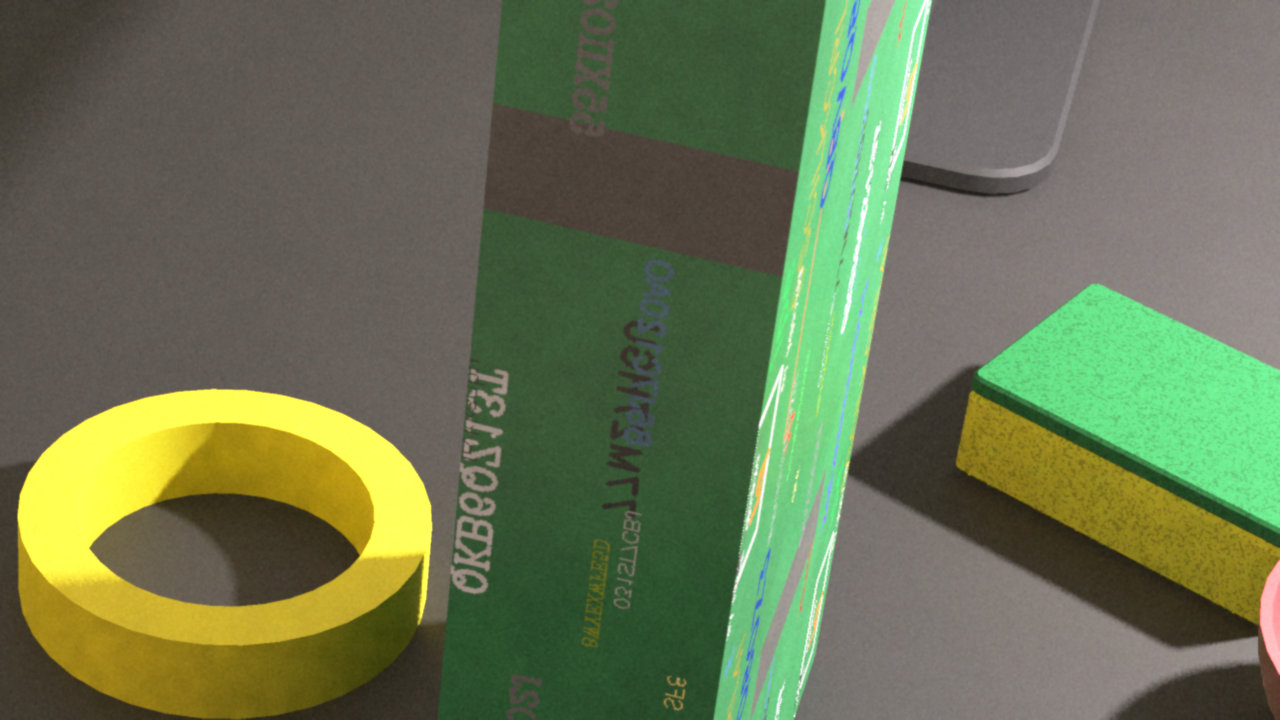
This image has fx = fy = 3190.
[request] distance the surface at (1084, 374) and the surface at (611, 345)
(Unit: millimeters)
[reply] 350
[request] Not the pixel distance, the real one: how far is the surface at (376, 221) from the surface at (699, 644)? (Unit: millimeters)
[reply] 403
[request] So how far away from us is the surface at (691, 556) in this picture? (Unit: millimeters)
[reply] 588
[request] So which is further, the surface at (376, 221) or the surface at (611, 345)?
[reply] surface at (376, 221)
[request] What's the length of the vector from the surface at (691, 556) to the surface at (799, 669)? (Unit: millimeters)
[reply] 209
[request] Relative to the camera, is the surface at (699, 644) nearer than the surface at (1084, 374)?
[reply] yes
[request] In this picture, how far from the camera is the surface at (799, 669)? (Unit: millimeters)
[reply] 790
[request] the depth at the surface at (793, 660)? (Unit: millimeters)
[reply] 765
